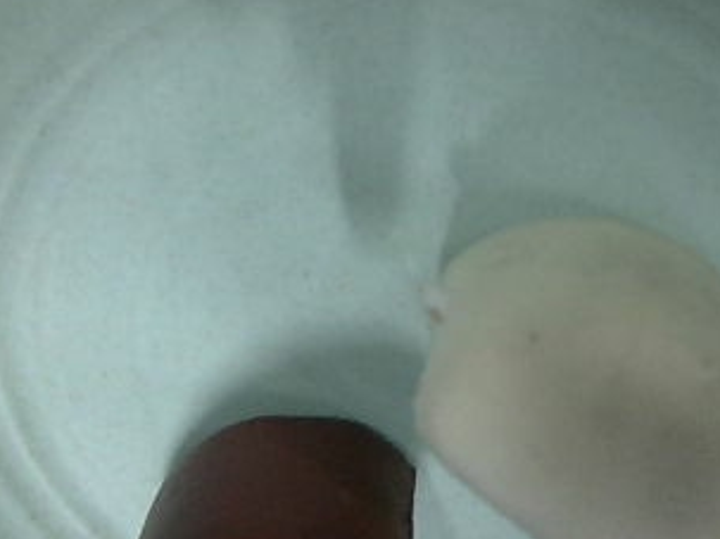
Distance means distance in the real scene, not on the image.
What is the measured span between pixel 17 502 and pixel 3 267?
4.9 cm

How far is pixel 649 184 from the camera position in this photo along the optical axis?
0.170 meters

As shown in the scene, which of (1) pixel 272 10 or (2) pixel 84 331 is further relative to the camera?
(2) pixel 84 331

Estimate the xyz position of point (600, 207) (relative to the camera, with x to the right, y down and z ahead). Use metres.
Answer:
(0.038, -0.010, 0.173)

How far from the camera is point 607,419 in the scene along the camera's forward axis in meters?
0.148

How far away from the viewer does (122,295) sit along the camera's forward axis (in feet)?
0.628

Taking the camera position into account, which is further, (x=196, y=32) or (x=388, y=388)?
(x=388, y=388)

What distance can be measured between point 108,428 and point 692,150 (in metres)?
0.114

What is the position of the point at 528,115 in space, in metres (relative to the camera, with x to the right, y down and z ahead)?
(0.026, -0.024, 0.165)

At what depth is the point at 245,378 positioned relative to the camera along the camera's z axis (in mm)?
199

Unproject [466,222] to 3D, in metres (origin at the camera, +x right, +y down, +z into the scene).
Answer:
(0.017, -0.008, 0.177)

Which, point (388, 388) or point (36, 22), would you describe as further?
point (388, 388)

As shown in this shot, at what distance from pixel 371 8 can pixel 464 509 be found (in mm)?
100

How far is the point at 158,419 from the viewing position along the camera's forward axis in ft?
0.675

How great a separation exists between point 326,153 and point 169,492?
0.217 ft

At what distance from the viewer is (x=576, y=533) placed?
15.7 centimetres

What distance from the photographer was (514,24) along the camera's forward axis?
0.157 metres

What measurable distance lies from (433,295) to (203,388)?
5.1cm

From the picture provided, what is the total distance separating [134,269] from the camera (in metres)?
0.188

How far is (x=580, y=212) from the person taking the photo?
0.571 ft

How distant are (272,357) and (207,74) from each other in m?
0.053
